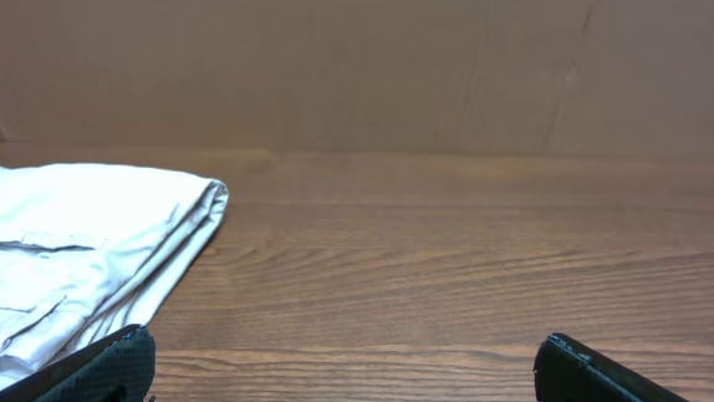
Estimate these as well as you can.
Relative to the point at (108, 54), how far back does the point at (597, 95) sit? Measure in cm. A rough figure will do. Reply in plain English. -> The camera's distance to the point at (597, 95) is greater than its distance to the point at (108, 54) by 9 cm.
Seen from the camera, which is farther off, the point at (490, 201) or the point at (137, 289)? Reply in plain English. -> In terms of distance to the camera, between the point at (490, 201) and the point at (137, 289) the larger belongs to the point at (490, 201).
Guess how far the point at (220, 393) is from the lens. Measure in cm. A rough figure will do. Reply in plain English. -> The depth at the point at (220, 393) is 26 cm.
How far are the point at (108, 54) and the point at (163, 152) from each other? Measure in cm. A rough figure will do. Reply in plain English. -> The segment joining the point at (108, 54) and the point at (163, 152) has a length of 14 cm.
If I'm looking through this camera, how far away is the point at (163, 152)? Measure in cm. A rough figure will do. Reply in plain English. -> Along the camera's viewing axis, the point at (163, 152) is 57 cm out.
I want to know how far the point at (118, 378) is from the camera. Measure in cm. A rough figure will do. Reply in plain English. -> Seen from the camera, the point at (118, 378) lies at a depth of 8 cm.
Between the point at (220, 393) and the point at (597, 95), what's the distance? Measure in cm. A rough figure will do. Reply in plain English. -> A string stretched from the point at (220, 393) to the point at (597, 95) would measure 62 cm.
